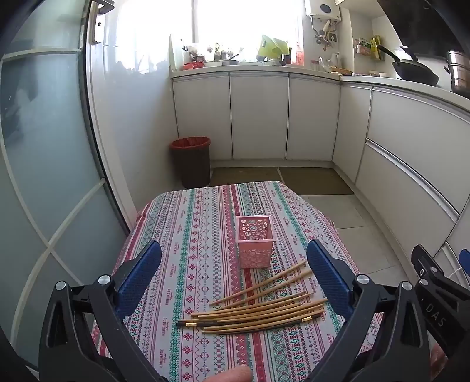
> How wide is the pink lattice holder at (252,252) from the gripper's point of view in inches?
The width of the pink lattice holder at (252,252) is 2.8 inches.
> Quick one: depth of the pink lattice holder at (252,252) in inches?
The pink lattice holder at (252,252) lies at roughly 13.8 inches from the camera.
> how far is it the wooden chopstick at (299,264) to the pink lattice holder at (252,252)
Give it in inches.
The real-world distance between the wooden chopstick at (299,264) and the pink lattice holder at (252,252) is approximately 5.0 inches.
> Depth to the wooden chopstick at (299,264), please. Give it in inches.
The wooden chopstick at (299,264) sits 14.9 inches from the camera.
